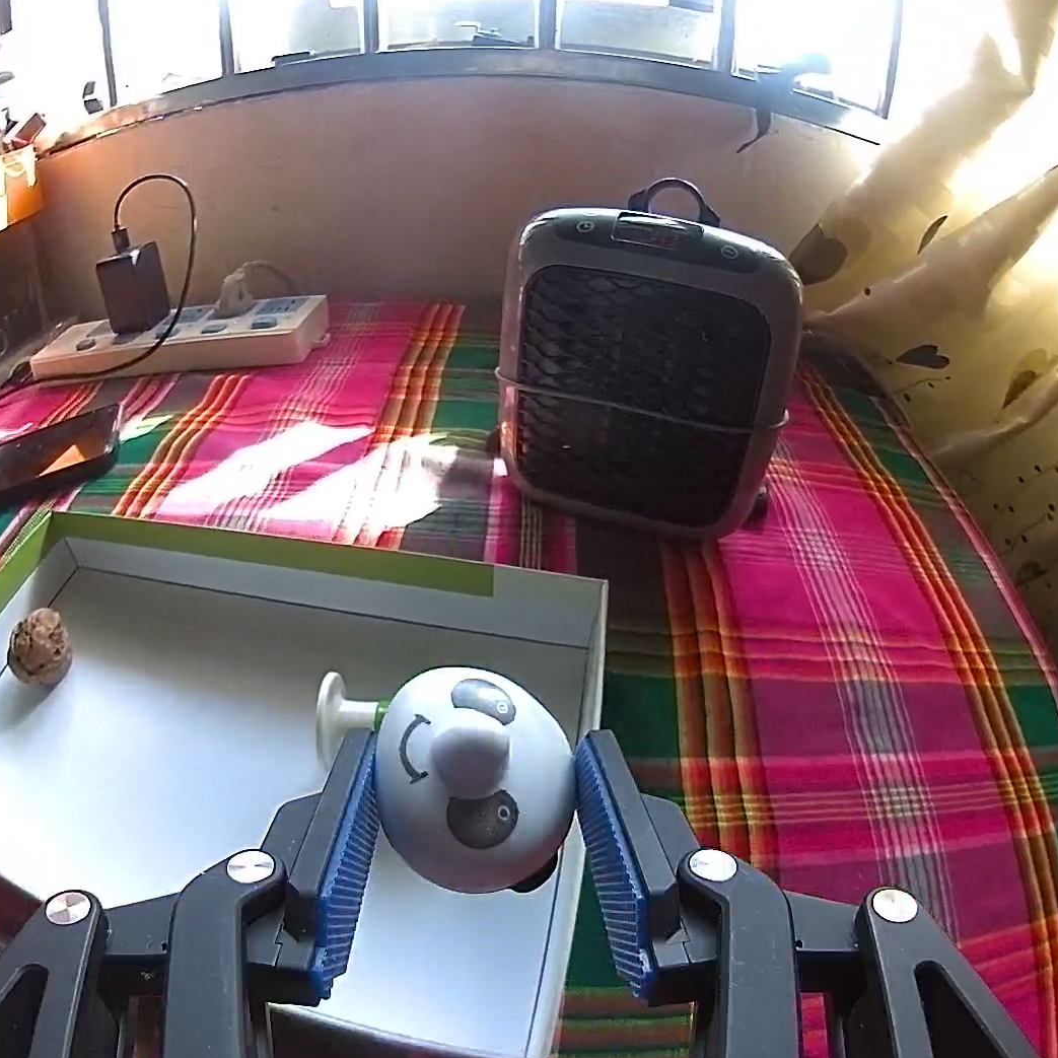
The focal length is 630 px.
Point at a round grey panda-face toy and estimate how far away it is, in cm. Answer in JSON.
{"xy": [475, 763], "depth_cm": 10.0}
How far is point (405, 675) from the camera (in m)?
0.212
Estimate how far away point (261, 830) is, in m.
0.172
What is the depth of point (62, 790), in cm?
17.5
